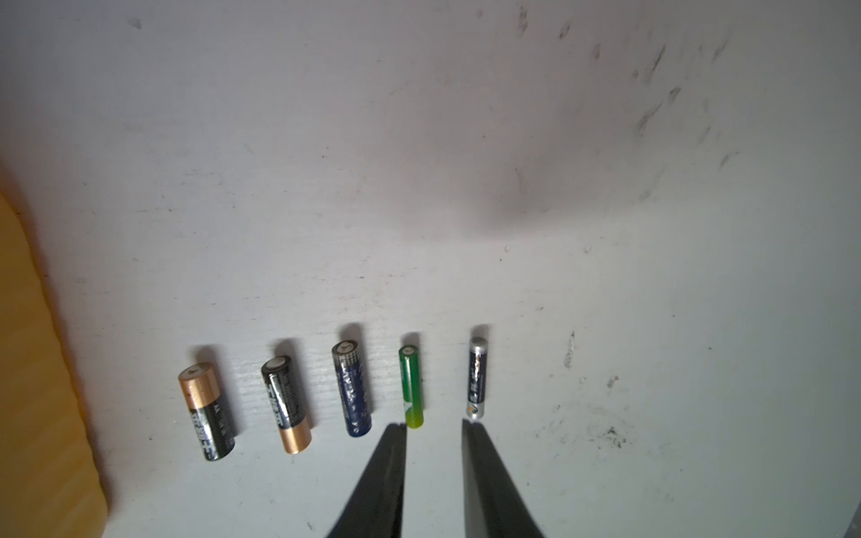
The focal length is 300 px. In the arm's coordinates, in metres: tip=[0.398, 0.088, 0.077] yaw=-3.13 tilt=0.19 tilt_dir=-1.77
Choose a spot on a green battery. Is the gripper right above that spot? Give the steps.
Green battery: at (411, 391)
Spot straight below the gripper: (426, 334)
Error right in the image: about -0.007 m
Error up in the image: about -0.026 m
Image right, in the arm's axes = (cos(yaw), sin(yaw)) = (cos(-3.13), sin(-3.13)) = (-1.000, -0.012)
Image up, in the arm's axes = (-sin(yaw), cos(yaw)) = (0.012, -1.000)
Move = error right * image right + error up * image up = -0.007 * (-1.000, -0.012) + (-0.026) * (0.012, -1.000) = (0.007, 0.026) m
Target = tip + move = (0.398, 0.088) + (0.007, 0.026) = (0.405, 0.114) m
Length of the move = sqrt(0.007^2 + 0.026^2) = 0.027 m
Lined up (within 0.02 m)? 0.027 >= 0.02, so no
